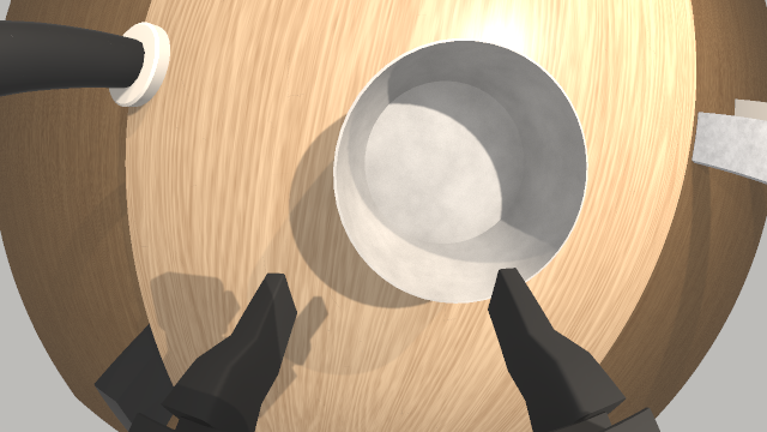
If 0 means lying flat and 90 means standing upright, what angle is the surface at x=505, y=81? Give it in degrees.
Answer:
About 79°
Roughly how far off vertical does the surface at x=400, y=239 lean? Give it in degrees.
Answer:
About 17°
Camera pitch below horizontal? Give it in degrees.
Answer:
About 73°
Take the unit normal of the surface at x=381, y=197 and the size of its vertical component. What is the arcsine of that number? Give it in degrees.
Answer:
About 89°
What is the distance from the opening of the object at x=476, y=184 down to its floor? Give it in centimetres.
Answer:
About 7.2 cm
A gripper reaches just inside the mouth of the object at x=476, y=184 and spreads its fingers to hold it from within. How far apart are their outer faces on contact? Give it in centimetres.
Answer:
About 16.0 cm
